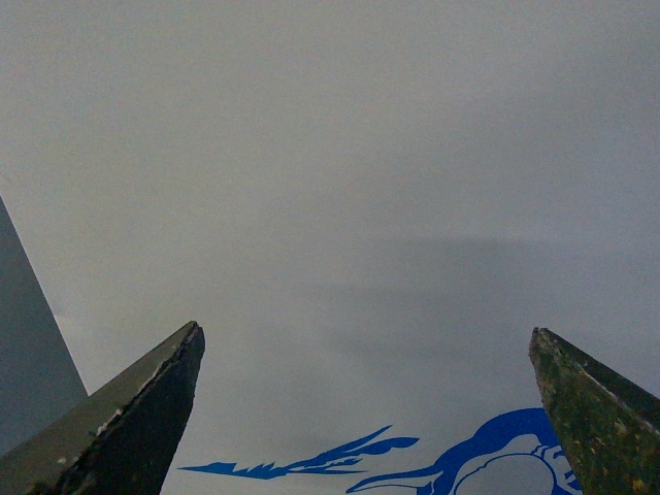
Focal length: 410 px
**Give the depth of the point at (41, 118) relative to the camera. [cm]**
About 14.2 cm from the camera.

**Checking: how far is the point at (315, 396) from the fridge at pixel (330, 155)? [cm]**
11.2 cm

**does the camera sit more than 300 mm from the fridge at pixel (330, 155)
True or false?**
False

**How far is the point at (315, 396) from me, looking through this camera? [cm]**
Estimated at 18.9 cm.

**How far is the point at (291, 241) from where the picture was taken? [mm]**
It's 153 mm away.

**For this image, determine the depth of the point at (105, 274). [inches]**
It's about 6.6 in away.

